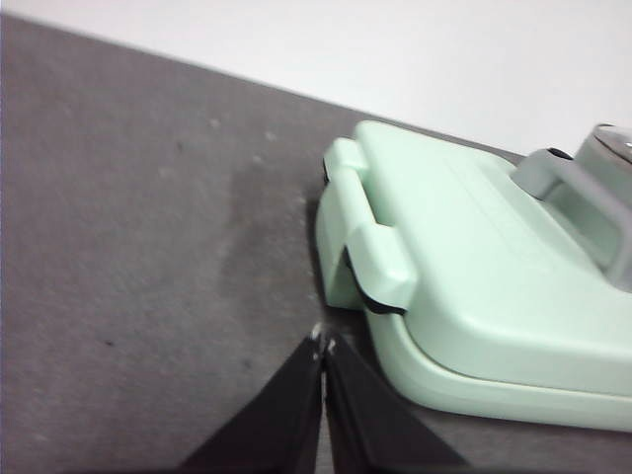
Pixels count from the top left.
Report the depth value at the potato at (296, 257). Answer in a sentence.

I don't see the potato anywhere in the frame.

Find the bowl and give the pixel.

The camera can't see the bowl from here.

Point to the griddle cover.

(494, 257)

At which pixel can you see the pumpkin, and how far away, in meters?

I don't see any pumpkin in this image.

